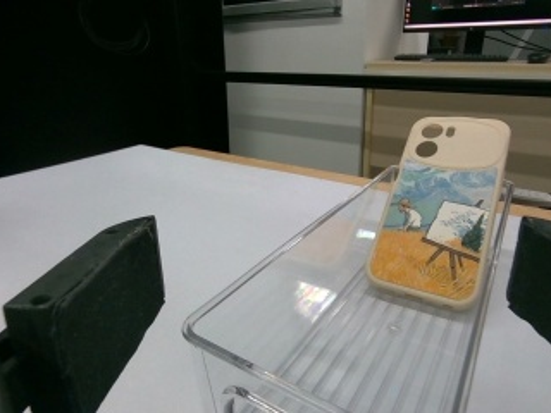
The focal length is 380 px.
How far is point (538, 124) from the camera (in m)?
1.24
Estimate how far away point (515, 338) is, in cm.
23.1
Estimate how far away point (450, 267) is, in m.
0.26
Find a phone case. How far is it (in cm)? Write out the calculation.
Location: (426, 262)
Edge pixels: (390, 196), (492, 218)
Size in pixels = √((492 - 390)² + (218 - 196)²) = 104 px
Real size ≈ 7.7 cm
Depth = focal length · real size / size in pixels = 380 · 7.7 / 104 = 28.1 cm
